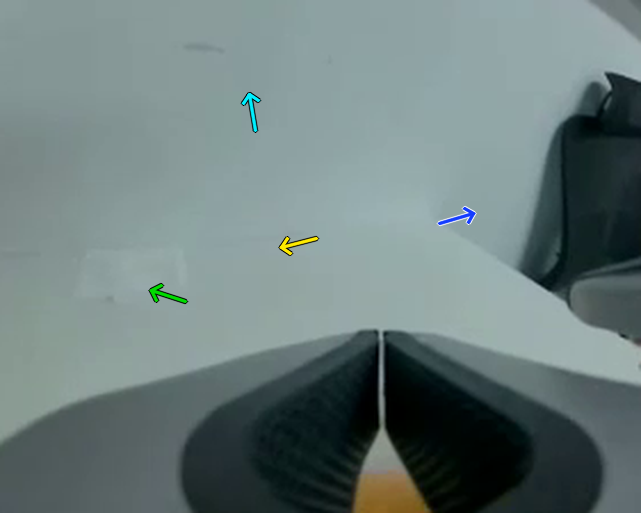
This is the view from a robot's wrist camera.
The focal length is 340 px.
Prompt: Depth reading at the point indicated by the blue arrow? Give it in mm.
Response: The point indicated by the blue arrow sits about 719 mm away.

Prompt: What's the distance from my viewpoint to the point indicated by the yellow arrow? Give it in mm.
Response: I'd say 526 mm.

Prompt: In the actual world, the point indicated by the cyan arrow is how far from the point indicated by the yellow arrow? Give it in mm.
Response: approx 225 mm

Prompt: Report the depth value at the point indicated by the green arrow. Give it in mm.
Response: About 416 mm.

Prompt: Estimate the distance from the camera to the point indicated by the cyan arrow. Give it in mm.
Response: 417 mm from the camera.

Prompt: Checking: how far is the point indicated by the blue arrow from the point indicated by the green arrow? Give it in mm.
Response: About 635 mm apart.

